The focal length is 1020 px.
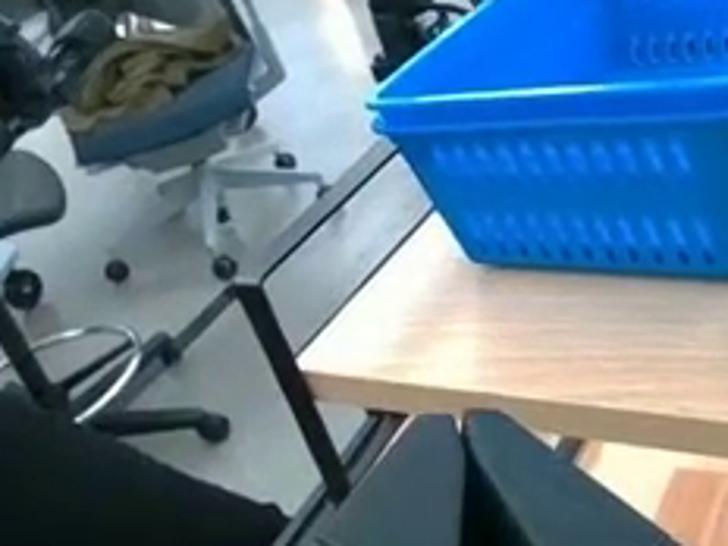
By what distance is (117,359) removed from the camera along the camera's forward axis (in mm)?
2030

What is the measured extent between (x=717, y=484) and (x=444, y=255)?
0.544 ft

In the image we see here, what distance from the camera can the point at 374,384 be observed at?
32.5 cm

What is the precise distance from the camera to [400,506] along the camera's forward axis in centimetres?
8.1

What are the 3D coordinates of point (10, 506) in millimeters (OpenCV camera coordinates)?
(-271, 179, 785)

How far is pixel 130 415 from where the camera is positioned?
6.160 feet

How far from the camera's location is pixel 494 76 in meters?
0.359

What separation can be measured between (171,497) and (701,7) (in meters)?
0.622

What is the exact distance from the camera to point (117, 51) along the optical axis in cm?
236.4

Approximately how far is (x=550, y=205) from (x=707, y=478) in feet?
0.612

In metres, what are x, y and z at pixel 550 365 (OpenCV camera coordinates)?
(0.053, 0.026, 0.294)

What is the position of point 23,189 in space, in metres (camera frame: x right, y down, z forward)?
(-0.554, -0.135, 1.674)

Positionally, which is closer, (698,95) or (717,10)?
(698,95)

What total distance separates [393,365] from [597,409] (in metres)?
0.073

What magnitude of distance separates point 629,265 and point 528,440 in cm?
22.7

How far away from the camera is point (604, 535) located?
0.076 meters

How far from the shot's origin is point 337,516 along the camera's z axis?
80mm

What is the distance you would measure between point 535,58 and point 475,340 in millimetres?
119

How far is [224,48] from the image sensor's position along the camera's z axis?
93.65 inches

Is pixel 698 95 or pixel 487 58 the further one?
pixel 487 58
